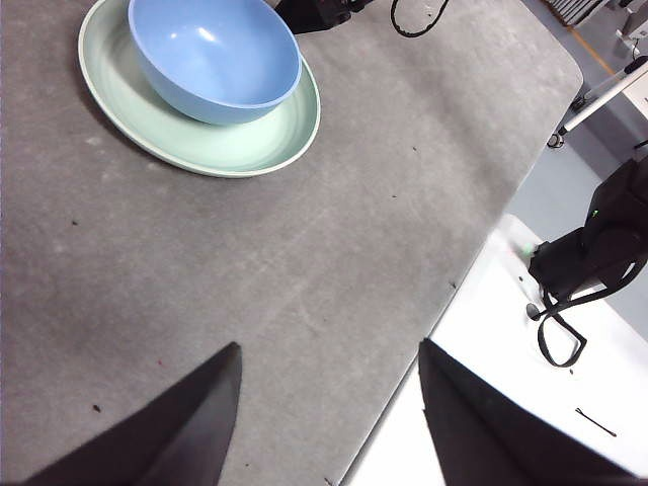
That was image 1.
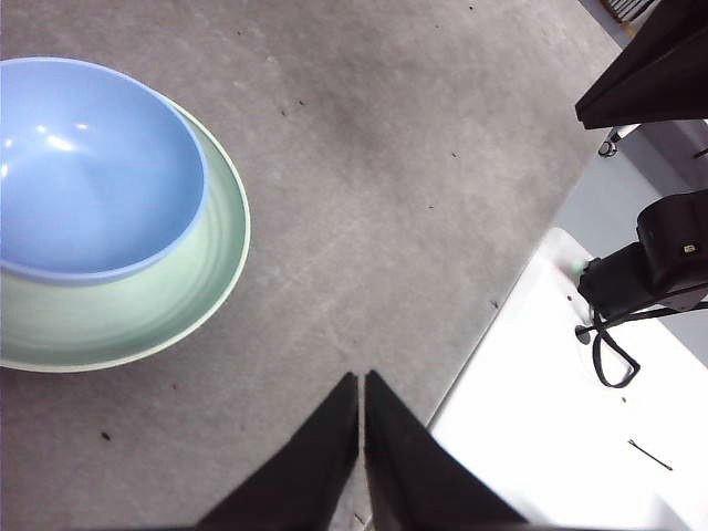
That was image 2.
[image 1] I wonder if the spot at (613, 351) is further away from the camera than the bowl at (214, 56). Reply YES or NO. YES
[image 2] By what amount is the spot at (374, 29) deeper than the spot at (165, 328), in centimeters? 25.7
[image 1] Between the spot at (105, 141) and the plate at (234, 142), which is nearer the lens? spot at (105, 141)
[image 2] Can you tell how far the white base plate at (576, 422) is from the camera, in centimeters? 43.9
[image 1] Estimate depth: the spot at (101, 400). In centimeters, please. 27.5
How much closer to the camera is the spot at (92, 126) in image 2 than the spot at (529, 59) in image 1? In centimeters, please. 46.2
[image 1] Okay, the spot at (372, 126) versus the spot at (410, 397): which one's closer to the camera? spot at (410, 397)
